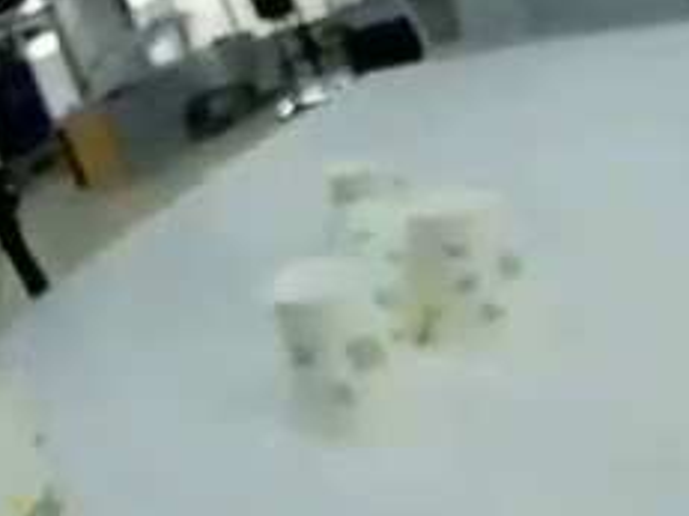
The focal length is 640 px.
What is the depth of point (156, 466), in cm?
34.2
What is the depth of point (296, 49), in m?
5.082
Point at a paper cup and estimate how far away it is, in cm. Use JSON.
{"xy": [463, 258], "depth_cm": 32.0}
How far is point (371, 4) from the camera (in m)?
4.426
